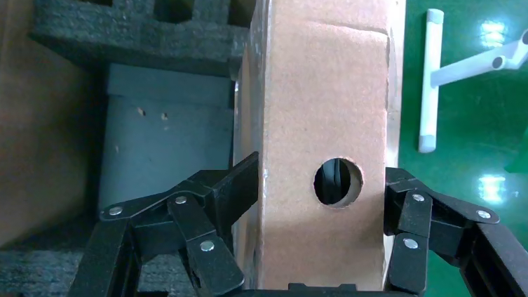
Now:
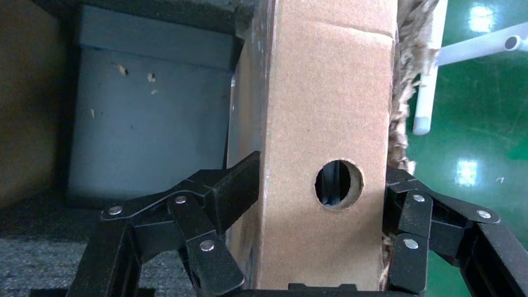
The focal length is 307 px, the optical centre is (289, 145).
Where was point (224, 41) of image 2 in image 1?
[222, 83]
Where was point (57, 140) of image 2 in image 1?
[89, 171]
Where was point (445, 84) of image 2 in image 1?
[448, 102]
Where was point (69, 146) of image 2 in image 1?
[98, 176]
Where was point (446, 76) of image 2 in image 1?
[448, 94]
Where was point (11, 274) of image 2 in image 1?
[54, 279]
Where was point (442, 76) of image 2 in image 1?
[444, 95]
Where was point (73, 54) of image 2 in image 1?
[102, 101]
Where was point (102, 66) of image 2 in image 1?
[125, 109]
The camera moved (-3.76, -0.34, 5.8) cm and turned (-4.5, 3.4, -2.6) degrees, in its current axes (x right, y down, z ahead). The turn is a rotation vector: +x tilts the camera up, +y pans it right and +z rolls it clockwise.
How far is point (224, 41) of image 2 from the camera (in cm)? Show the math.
Match in image 1: (222, 83)
Lens distortion: small
Corrected for the turn = (222, 83) rotated by (4.5, -3.4, 2.6) degrees = (205, 53)
Disparity in x = 205 − 224 = -19 px
Pixels from centre = 205 − 289 = -84 px
Depth = (focal length × move right − pixels from centre × move ahead) ÷ disparity = (307 × (-3.76) − (-84) × 5.8) ÷ (-19) = (-1154.32 − (-487.2)) ÷ (-19) = -667.12 ÷ (-19) = 35.1 cm
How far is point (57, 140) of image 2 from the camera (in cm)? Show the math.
Match in image 1: (89, 171)
Lens distortion: small
Corrected for the turn = (89, 171) rotated by (4.5, -3.4, 2.6) degrees = (62, 138)
Disparity in x = 62 − 57 = 5 px, too small to triangulate
Depth ≈ 34.9 cm
